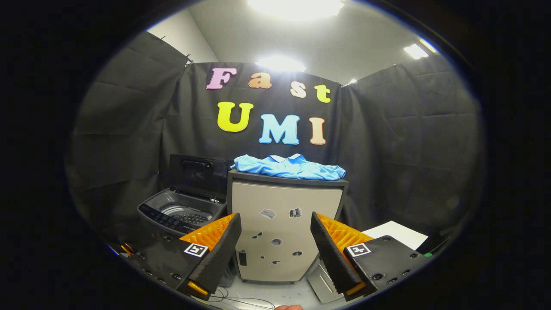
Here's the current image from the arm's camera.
The distance between the camera and the point at [170, 146] comes out to 0.916 meters.
The point at [187, 203] is more remote from the camera than the point at [313, 251] by 0.148 meters.
The distance separating the open washer at pixel [184, 211] and the cabinet at pixel [286, 207] is roughly 0.583 meters.
When the cabinet at pixel [286, 207] and the open washer at pixel [184, 211] are compared by camera distance, the farther is the open washer.
The estimated depth of the point at [309, 226] from the camera is 0.435 meters.
Of the point at [298, 172] and the point at [205, 89], the one with the larger depth is the point at [205, 89].
The actual distance between the point at [187, 203] and the point at [205, 89] is close to 1.131 meters.
